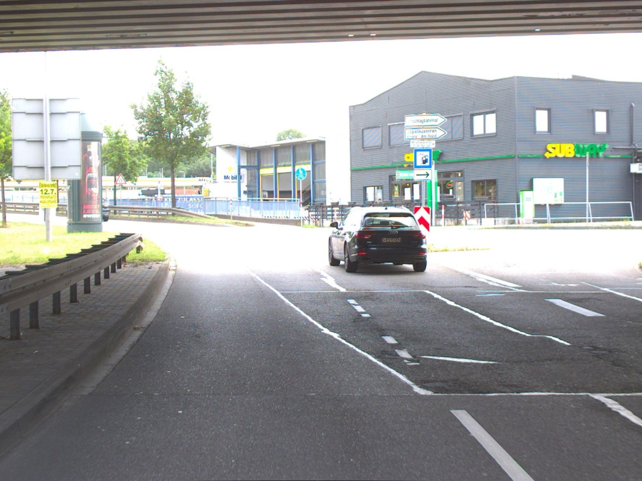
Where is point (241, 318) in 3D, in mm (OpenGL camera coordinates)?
(-1104, -1073, -19137)

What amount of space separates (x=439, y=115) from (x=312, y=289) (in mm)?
16851

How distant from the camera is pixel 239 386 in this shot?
12.1 metres

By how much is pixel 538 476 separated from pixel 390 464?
0.93 m

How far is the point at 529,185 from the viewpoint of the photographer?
6866 centimetres

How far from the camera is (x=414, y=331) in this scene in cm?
1764

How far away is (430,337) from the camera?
16845 millimetres

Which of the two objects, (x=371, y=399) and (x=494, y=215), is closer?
(x=371, y=399)

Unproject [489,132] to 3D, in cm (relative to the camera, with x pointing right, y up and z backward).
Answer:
(877, 557, -7157)

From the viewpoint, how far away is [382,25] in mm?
27546

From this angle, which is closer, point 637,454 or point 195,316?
point 637,454

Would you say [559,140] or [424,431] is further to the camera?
[559,140]

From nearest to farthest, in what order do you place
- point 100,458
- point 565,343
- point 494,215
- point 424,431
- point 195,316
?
point 100,458
point 424,431
point 565,343
point 195,316
point 494,215

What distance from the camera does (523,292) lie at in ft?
80.0

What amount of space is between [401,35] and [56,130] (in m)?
24.4

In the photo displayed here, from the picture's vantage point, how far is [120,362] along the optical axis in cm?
1389

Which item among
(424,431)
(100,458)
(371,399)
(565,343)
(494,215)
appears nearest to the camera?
(100,458)

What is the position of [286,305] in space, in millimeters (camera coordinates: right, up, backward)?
(-538, -1011, -21495)

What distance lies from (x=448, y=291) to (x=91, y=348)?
1133cm

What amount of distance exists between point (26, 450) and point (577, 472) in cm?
350

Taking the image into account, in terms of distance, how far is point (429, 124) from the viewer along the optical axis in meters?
40.7

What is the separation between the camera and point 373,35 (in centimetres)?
2892

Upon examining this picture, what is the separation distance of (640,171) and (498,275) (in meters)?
44.0
